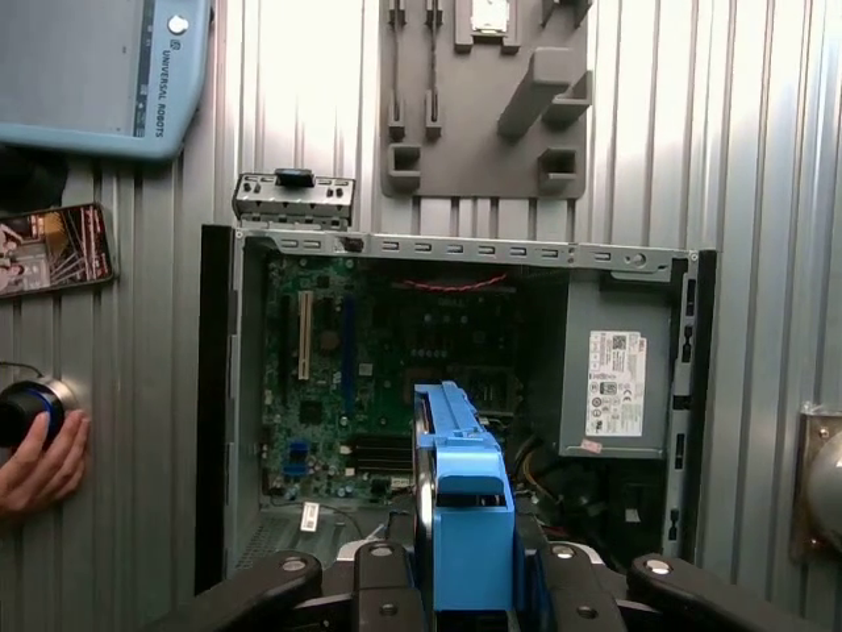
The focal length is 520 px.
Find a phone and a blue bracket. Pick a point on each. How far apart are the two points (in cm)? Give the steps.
Phone: pixel (57, 249), depth ≈ 50.4 cm
Blue bracket: pixel (475, 503), depth ≈ 13.7 cm
Offset in the image plane ≈ 38.9 cm
Depth offset = 50.4 - 13.7 = 36.7 cm
Distance = √(offset in the image plane² + depth offset²) = √(38.9² + 36.7²) = 53.5 cm
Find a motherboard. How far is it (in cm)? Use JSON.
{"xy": [361, 329], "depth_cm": 51.2}
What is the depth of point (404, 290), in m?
0.510
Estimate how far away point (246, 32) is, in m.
0.510
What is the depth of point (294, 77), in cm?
51.4
